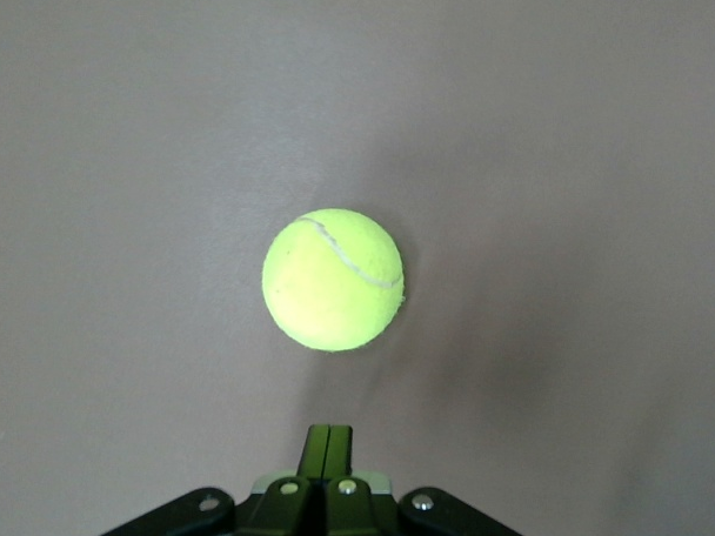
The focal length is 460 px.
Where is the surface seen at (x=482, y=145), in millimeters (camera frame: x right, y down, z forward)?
(66, -64, 241)

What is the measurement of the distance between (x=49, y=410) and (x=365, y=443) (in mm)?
177

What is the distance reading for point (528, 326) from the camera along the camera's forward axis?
9.66 inches

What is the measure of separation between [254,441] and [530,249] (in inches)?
7.24

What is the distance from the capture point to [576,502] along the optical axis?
0.25 metres

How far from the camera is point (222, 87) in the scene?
0.788 feet

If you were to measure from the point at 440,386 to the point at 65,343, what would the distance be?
20.8 centimetres

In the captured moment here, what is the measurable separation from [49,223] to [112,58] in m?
0.09

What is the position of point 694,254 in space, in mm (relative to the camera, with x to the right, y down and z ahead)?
(181, -7, 242)

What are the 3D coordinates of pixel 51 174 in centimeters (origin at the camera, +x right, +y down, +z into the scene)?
(-16.4, -5.0, 24.3)

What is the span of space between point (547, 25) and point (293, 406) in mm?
242

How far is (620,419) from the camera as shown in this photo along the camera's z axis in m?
0.25

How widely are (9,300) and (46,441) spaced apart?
0.08 m

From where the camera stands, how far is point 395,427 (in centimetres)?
24.9

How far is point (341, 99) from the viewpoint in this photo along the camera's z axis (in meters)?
0.24

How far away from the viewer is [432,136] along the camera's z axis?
0.24 meters

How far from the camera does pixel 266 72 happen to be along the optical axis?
24.0cm

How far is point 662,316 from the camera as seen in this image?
0.801 ft
